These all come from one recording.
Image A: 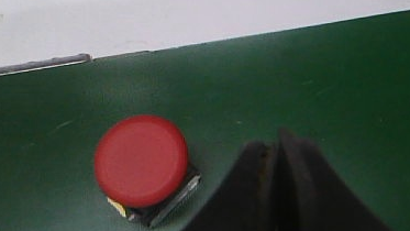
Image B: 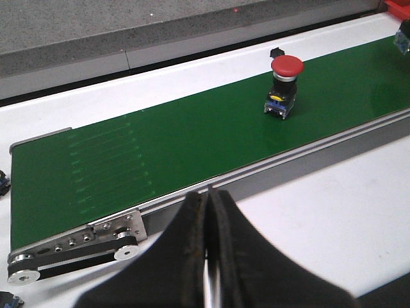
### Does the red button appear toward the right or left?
right

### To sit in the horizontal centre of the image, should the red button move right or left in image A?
right

